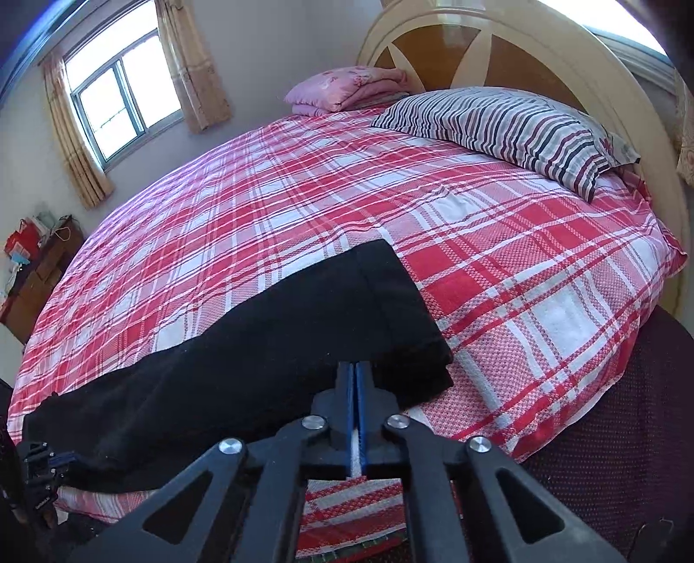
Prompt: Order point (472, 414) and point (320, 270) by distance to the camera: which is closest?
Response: Point (472, 414).

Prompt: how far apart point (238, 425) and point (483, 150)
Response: Around 0.524 m.

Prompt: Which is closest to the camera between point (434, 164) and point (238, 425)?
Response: Point (238, 425).

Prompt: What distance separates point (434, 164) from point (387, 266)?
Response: Around 0.314 m.

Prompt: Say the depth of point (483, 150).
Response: Around 0.384 m.

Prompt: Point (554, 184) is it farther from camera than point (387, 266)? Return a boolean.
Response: True

